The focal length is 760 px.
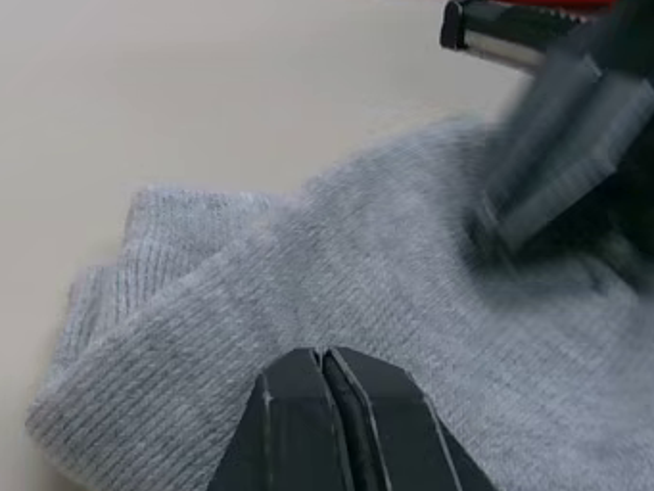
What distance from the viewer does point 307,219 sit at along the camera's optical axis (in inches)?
4.70

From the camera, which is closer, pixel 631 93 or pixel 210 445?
pixel 210 445

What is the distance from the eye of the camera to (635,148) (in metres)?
0.14

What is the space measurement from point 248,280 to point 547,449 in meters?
0.04

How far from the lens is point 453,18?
20.0cm

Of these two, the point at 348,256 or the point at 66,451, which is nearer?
the point at 66,451

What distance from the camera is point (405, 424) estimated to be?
2.86 inches

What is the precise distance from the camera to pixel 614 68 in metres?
0.14

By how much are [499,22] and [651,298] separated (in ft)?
0.28

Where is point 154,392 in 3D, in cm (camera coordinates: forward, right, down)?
(8.9, -2.1, 1.8)

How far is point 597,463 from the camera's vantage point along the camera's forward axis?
98mm

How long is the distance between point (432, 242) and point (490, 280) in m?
0.01

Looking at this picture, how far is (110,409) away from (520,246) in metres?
0.08

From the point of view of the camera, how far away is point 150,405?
0.09 metres

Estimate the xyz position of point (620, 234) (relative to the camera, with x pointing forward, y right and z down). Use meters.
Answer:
(0.144, 0.053, -0.002)

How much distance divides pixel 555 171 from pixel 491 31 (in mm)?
70

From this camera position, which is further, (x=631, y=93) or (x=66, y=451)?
(x=631, y=93)

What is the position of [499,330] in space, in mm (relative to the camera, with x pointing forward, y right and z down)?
(123, 27, 14)

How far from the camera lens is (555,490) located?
93mm

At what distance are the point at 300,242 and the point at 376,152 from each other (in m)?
0.03

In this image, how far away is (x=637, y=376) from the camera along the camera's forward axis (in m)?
0.12
